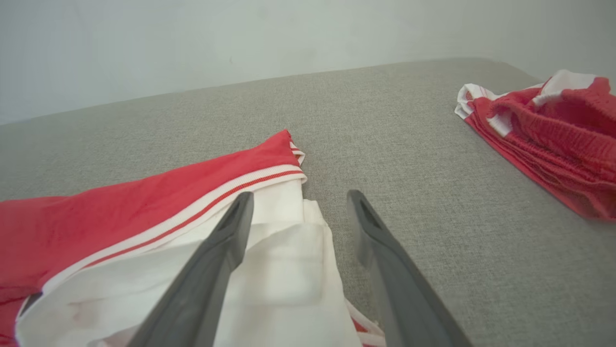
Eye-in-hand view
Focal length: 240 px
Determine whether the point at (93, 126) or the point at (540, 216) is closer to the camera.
The point at (540, 216) is the nearer one.

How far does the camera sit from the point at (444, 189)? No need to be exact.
Depth: 17 centimeters.

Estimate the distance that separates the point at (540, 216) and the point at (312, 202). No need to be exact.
About 15 centimeters.

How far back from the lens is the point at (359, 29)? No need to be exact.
Its depth is about 48 centimeters.

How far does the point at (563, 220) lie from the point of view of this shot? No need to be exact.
It's 14 centimeters away.

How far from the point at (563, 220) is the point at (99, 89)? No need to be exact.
Somewhere around 80 centimeters.

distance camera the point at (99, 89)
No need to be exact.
About 54 centimeters from the camera.

